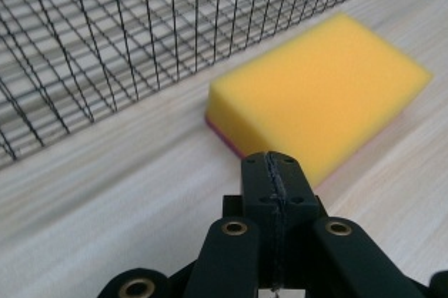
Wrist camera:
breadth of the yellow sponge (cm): 7.0
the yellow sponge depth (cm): 15.7
